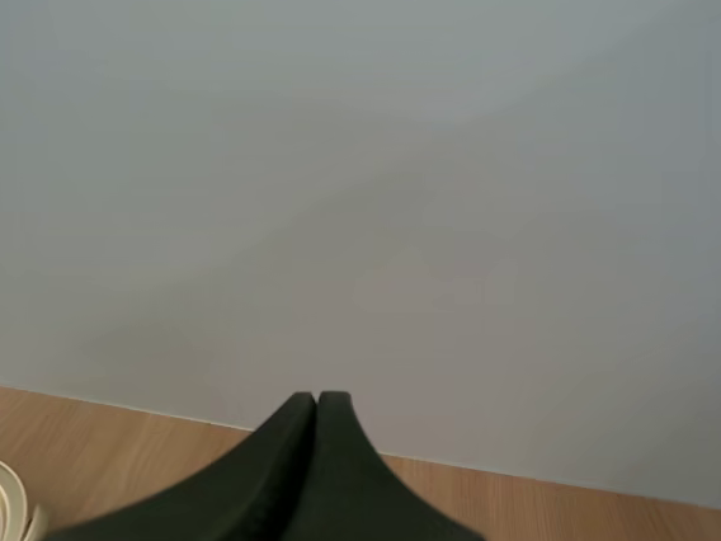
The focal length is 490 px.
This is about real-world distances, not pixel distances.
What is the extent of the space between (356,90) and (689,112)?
0.657ft

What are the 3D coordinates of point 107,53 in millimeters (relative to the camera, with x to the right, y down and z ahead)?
(-162, -139, 320)

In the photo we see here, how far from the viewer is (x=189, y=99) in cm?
32.8

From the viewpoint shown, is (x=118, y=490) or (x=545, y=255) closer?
(x=545, y=255)

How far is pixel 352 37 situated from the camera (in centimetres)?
29.2

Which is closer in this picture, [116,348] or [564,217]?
[564,217]

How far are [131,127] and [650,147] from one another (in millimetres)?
342

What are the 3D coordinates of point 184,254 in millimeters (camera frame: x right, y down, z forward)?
(-140, -13, 396)

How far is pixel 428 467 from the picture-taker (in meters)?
0.478

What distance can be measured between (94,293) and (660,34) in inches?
18.01

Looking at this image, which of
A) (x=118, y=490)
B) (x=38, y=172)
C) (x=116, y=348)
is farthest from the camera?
(x=116, y=348)

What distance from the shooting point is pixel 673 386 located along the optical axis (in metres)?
0.390

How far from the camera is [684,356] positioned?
373mm

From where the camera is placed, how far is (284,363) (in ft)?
1.453

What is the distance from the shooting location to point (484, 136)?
1.016ft

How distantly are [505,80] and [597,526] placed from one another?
0.398 metres

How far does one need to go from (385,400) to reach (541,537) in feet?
0.599

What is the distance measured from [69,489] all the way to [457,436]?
34.8 cm

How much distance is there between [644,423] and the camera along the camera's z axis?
0.416 metres

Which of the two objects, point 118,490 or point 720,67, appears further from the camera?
point 118,490

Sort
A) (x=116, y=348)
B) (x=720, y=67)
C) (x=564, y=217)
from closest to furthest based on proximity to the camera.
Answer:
1. (x=720, y=67)
2. (x=564, y=217)
3. (x=116, y=348)

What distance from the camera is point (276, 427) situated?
0.095 meters

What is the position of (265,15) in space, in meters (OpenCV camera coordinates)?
(-0.056, -0.151, 0.293)
